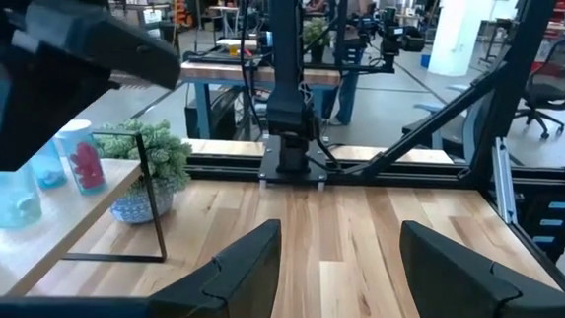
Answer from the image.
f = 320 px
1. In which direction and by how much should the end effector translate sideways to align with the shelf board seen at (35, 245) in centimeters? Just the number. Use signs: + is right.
-21.4
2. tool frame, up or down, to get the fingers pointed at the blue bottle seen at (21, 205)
down
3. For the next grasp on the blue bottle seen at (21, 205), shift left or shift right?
left
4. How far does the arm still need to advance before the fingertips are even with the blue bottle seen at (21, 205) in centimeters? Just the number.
11.1
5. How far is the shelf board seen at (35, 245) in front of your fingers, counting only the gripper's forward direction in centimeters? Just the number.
10.2
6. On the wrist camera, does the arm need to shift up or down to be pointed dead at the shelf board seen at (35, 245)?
down
